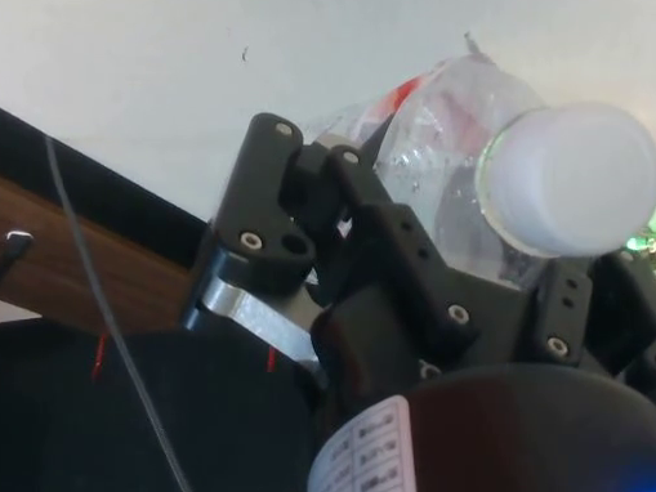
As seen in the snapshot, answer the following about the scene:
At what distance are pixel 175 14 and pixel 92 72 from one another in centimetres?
10.6

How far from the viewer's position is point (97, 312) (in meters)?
1.29

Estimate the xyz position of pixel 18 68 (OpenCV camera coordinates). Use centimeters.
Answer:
(-23.0, -13.2, 59.4)

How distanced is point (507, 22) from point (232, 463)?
0.87 m

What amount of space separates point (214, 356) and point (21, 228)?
0.41 m

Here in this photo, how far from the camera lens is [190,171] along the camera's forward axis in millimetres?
727

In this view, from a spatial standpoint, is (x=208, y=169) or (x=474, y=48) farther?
(x=208, y=169)

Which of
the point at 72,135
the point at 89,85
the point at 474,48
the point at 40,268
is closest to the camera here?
the point at 474,48

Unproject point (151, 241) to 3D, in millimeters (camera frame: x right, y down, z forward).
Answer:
(-234, -6, 1040)

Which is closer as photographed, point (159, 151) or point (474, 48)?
point (474, 48)

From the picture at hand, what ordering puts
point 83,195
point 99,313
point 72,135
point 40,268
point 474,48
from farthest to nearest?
point 99,313 → point 40,268 → point 83,195 → point 72,135 → point 474,48

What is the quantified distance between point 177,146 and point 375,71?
211mm

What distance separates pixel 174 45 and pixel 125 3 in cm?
4.7

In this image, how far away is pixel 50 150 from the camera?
0.70 metres

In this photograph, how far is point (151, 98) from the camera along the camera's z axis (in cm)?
61.6

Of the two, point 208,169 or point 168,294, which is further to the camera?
point 168,294

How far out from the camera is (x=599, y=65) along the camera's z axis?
531 mm

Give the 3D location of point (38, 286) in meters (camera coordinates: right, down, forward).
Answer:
(-0.437, 0.061, 1.190)

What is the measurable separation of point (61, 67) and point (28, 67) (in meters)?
0.03

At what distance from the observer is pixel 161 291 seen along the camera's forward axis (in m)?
1.16

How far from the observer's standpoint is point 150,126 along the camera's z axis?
65.6 cm

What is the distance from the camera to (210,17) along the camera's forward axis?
51.9cm

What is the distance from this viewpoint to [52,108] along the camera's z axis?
0.64 m
